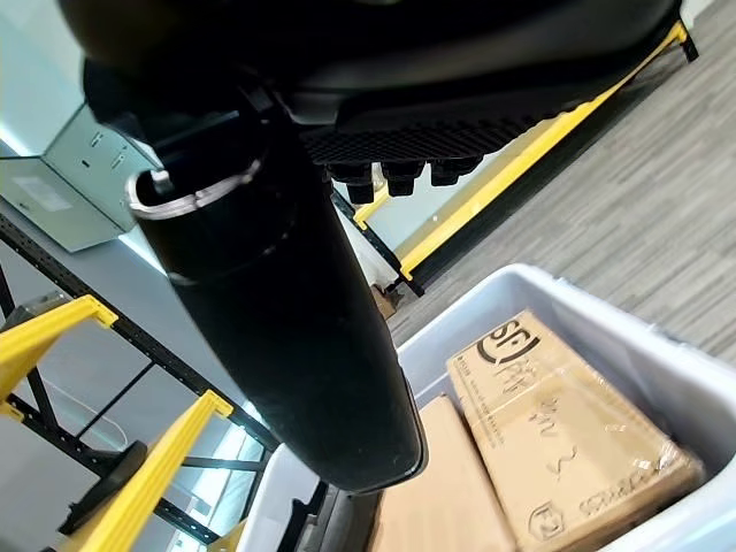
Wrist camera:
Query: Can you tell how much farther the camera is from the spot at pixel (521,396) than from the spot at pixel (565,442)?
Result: 7.3 centimeters
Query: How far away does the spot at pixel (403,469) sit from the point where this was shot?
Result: 7.7 centimeters
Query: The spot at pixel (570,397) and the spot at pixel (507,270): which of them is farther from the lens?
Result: The spot at pixel (507,270)
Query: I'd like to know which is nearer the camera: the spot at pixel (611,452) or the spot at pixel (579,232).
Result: The spot at pixel (611,452)
